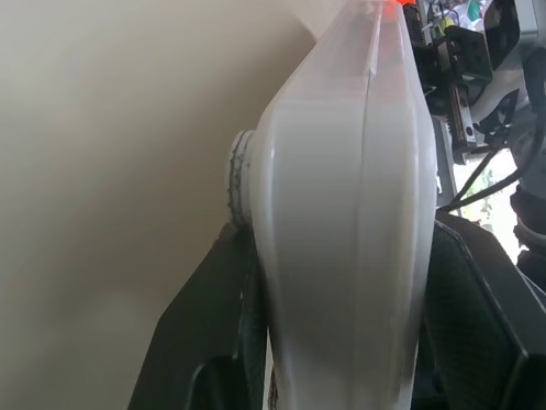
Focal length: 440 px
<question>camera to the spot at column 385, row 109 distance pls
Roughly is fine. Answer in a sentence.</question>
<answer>The distance from the camera to the spot at column 385, row 109 is 7 cm.</answer>
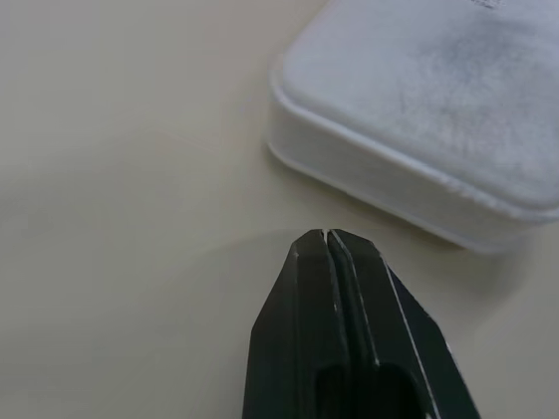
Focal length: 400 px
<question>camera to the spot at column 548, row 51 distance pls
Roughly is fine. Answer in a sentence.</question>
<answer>The distance from the camera to the spot at column 548, row 51 is 12 cm.</answer>
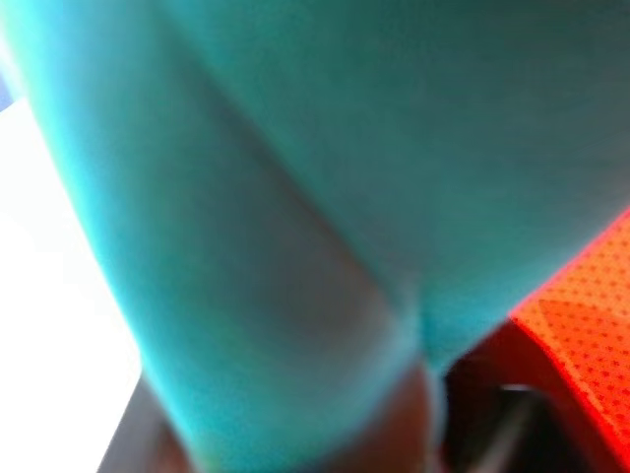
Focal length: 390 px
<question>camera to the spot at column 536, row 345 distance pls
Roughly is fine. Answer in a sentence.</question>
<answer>The distance from the camera to the spot at column 536, row 345 is 6 cm.</answer>
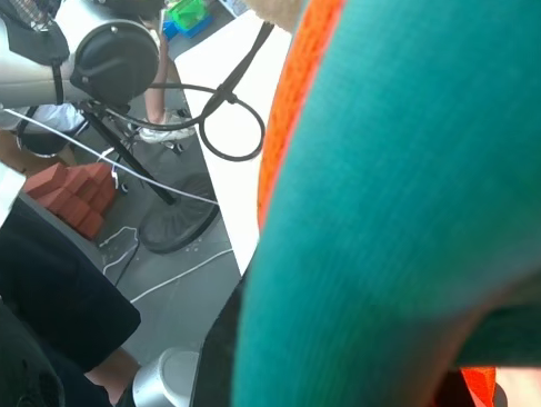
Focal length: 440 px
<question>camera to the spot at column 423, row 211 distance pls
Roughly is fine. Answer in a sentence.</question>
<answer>The distance from the camera to the spot at column 423, row 211 is 5 cm.</answer>
